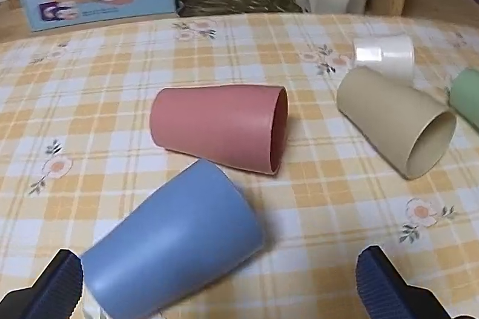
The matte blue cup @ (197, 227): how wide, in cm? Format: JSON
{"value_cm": 6.4}

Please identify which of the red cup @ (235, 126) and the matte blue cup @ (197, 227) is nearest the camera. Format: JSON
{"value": "matte blue cup"}

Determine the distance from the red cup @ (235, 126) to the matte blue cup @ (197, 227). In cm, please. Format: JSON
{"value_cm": 9.4}

